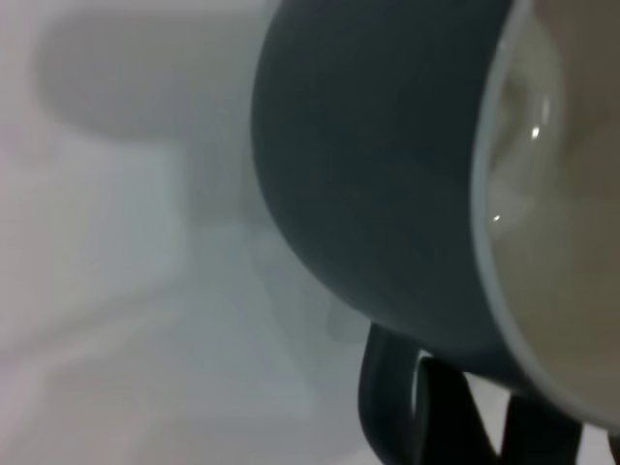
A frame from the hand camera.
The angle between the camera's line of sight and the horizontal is 65°.
